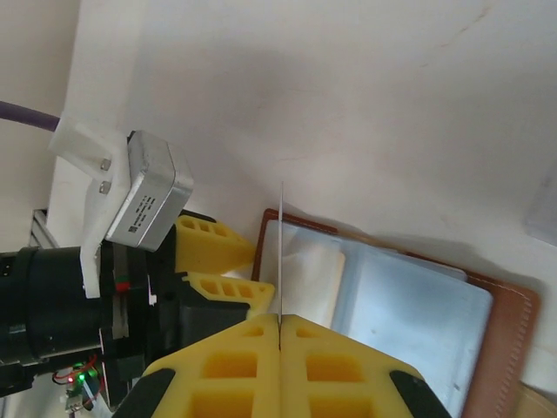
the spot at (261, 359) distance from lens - 68 millimetres.
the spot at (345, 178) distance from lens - 203 millimetres.
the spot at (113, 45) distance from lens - 419 millimetres.
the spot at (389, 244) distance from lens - 184 millimetres.
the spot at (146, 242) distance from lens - 154 millimetres.
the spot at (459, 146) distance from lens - 163 millimetres.
